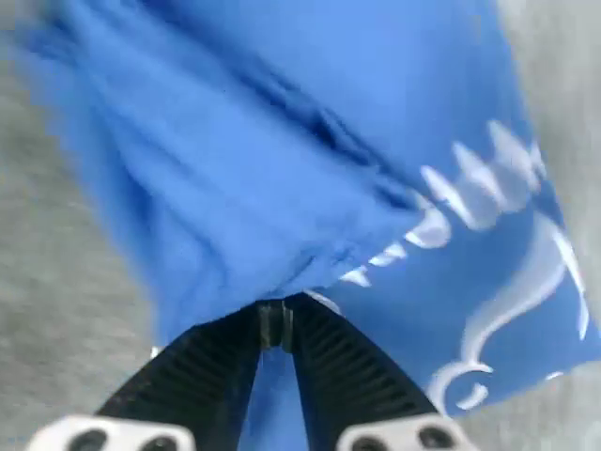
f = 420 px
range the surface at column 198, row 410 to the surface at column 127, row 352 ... 3 in
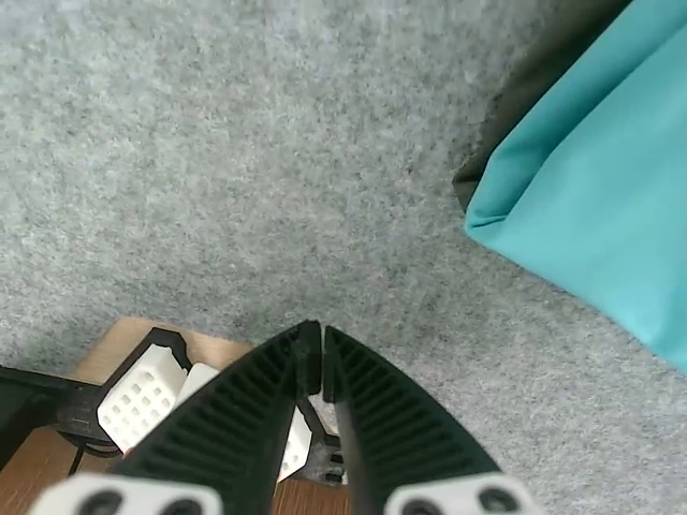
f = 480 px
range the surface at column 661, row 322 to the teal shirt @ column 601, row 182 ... 3 in
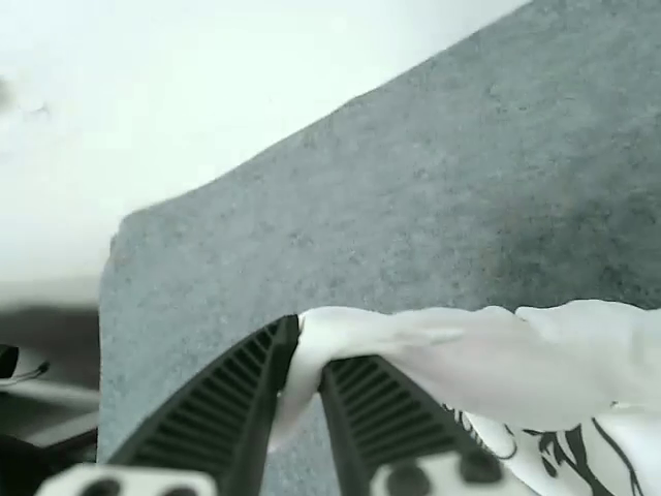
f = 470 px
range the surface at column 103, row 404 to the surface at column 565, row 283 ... 19 in
